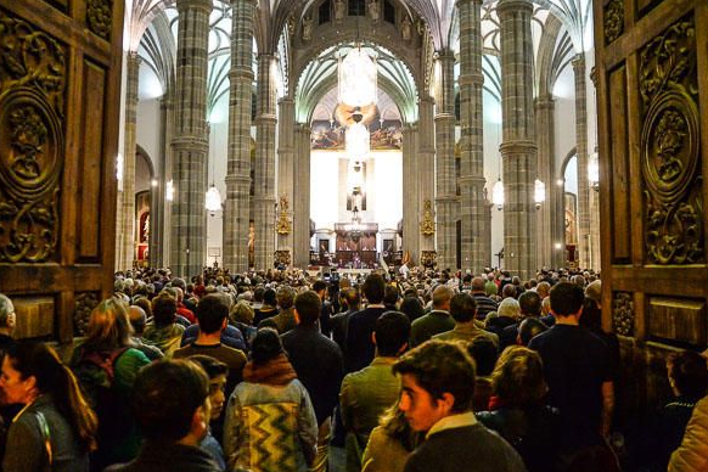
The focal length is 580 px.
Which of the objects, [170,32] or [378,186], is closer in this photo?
[170,32]

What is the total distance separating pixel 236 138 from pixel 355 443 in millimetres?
17185

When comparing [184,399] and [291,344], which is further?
[291,344]

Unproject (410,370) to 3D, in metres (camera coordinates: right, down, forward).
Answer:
(0.18, 0.42, 1.83)

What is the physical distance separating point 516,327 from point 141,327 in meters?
3.08

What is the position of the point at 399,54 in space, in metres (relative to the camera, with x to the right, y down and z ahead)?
(2.57, -10.25, 32.17)

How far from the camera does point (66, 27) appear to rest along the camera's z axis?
3601 millimetres

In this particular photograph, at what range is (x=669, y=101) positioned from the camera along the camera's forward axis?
3.48 meters

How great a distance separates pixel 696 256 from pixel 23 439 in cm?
346

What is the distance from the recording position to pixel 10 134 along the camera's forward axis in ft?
10.7

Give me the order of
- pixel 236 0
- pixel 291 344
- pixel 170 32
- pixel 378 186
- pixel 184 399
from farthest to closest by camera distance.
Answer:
pixel 378 186
pixel 170 32
pixel 236 0
pixel 291 344
pixel 184 399

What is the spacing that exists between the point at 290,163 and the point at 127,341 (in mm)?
31635

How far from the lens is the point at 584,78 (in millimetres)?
24147

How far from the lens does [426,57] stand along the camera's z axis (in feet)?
104

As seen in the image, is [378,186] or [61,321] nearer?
[61,321]

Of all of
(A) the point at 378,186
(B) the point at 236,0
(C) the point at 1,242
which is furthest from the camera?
(A) the point at 378,186

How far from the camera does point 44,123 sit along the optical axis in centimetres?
348

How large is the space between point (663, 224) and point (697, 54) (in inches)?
40.3

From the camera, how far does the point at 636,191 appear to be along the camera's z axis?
3814 mm

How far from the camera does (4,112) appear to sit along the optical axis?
319 cm

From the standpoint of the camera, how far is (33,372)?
212cm

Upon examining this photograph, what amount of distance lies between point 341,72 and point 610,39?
17.7 metres

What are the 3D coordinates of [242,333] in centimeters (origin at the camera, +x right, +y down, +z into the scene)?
(-103, 91, 537)
